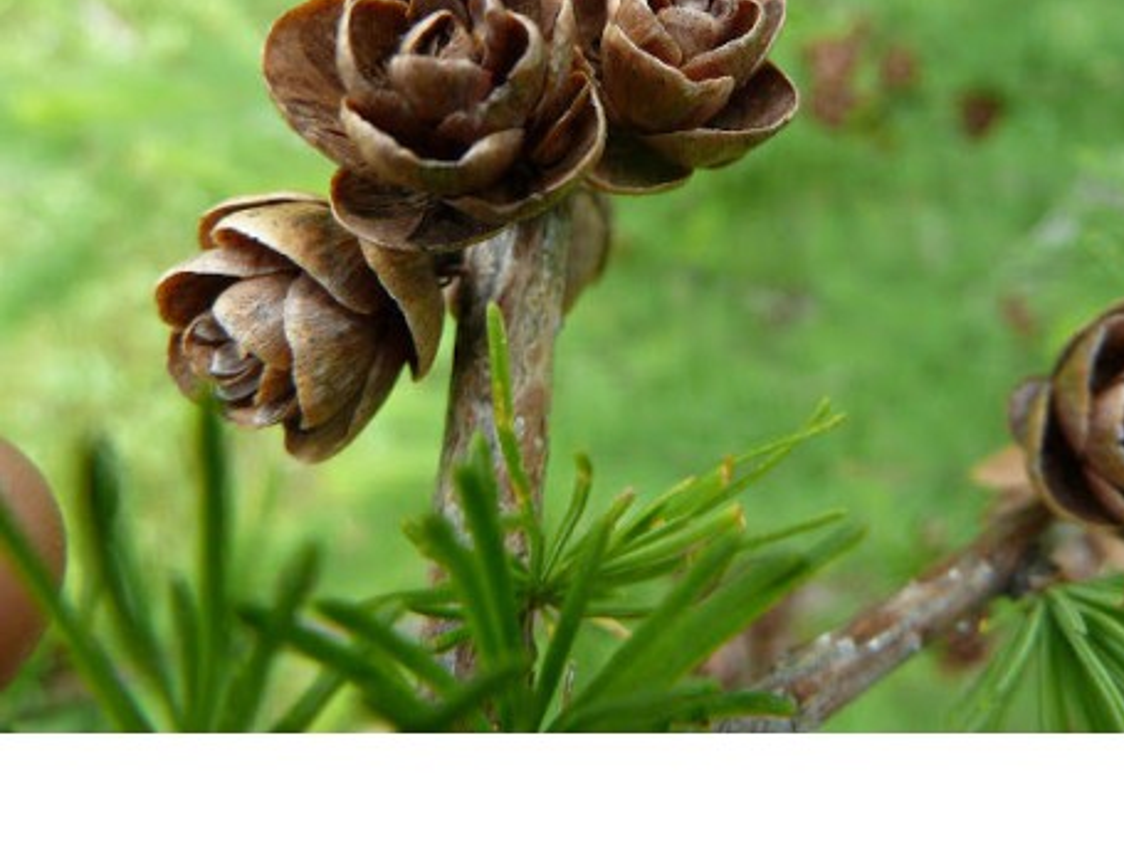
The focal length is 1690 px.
gripper opening for the tamarack cone seen at (297, 319) - 0.5 inches
